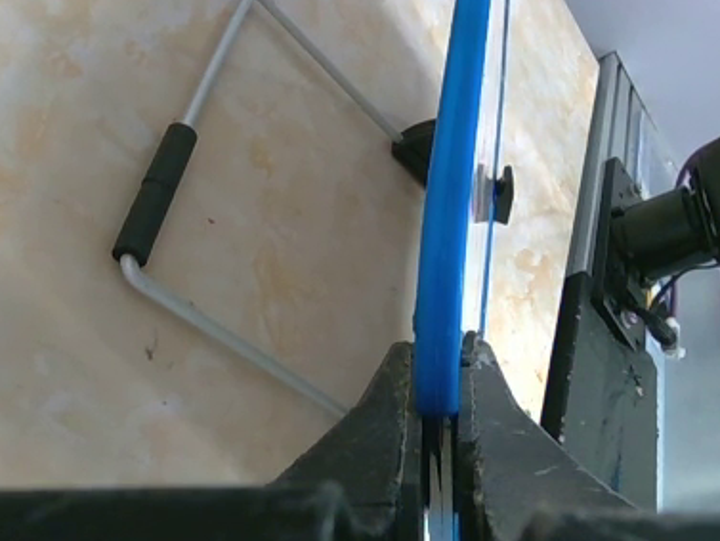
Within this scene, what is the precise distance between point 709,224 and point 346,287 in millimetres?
334

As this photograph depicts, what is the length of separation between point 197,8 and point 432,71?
176 mm

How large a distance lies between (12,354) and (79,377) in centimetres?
1.8

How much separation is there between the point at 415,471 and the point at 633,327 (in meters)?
0.49

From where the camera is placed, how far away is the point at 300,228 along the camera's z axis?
0.964 ft

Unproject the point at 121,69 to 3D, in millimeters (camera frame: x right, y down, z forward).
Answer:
(-77, -65, 249)

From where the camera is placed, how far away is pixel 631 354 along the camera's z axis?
20.56 inches

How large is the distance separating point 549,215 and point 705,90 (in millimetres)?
432

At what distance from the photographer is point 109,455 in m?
0.20

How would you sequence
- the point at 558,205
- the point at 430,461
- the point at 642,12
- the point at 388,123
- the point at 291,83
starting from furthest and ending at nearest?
the point at 642,12 → the point at 558,205 → the point at 388,123 → the point at 291,83 → the point at 430,461

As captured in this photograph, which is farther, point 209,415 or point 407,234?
point 407,234

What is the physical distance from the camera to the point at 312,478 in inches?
3.21

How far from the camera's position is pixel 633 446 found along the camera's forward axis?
474mm

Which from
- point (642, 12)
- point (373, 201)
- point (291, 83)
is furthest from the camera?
point (642, 12)

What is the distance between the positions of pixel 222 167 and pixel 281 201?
0.095 feet

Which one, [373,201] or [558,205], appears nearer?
[373,201]

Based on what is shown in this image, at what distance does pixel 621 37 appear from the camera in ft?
2.59

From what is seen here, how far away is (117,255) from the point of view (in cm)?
22.4

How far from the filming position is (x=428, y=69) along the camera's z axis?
42.8cm

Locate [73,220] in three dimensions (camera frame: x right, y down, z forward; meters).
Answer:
(-0.080, -0.014, 0.218)

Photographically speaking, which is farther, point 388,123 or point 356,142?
point 388,123

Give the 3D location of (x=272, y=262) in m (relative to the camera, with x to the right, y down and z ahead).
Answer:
(-0.031, -0.003, 0.275)

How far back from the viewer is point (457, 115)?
104 millimetres
